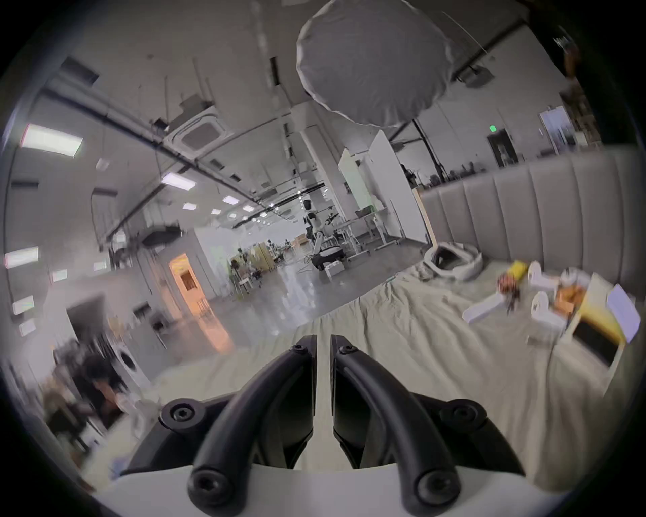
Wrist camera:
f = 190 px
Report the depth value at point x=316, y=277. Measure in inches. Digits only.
152.6
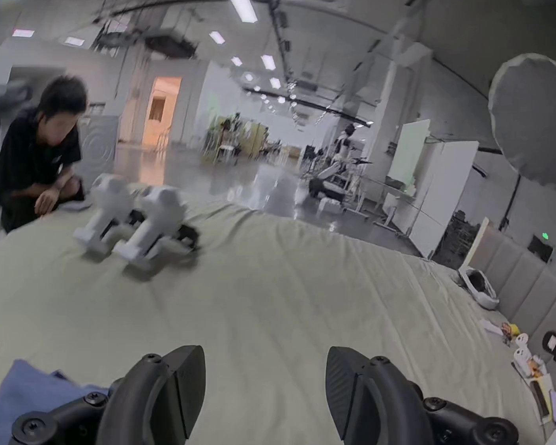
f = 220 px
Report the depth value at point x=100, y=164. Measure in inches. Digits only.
71.7
